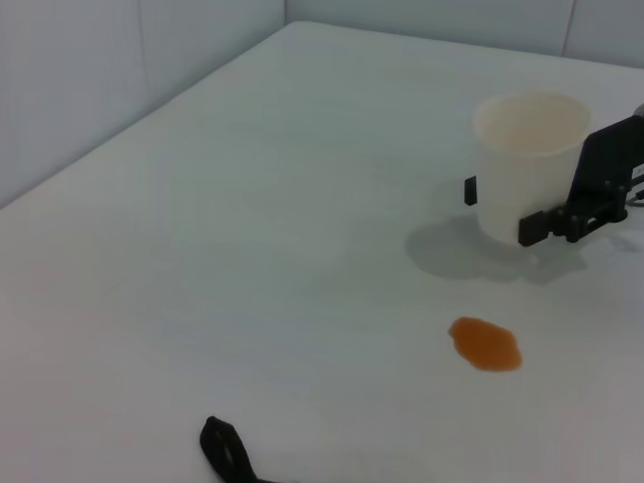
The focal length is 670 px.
What's the distance from my viewpoint to the stain? (Unit: centimetres)
=> 40.1 centimeters
How far should the jaws open to grab the stain? (Unit: centimetres)
=> 4.1 centimeters
